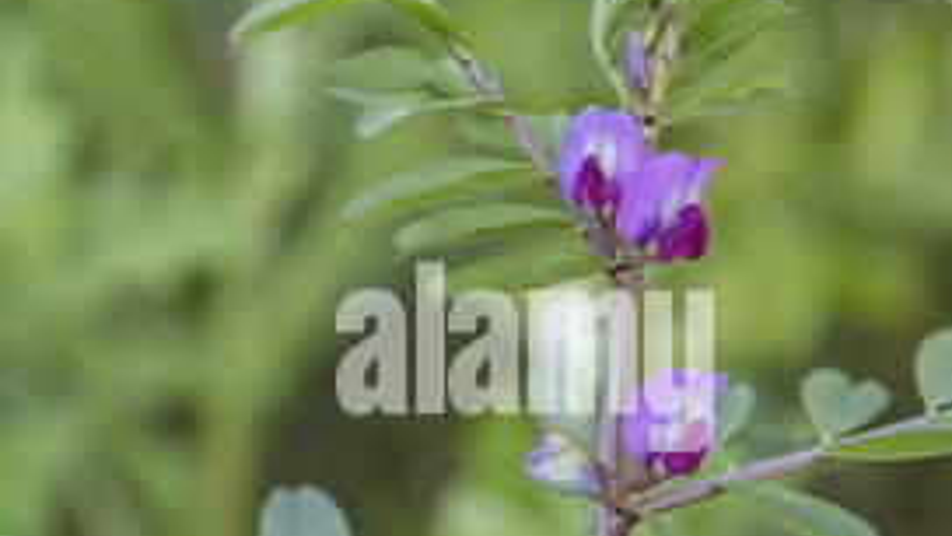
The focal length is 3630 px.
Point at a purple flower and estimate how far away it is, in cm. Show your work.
Location: (600, 159)
Edge pixels: (579, 204), (617, 113)
Span in the image = sqrt((617 - 579)**2 + (204 - 113)**2) = 99 px
Real span ~ 1.1 cm
Depth = focal length * real span / span in the image = 3630 * 1.1 / 99 = 40.3 cm
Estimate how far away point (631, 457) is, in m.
0.398
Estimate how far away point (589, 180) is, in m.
0.392
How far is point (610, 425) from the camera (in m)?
0.396
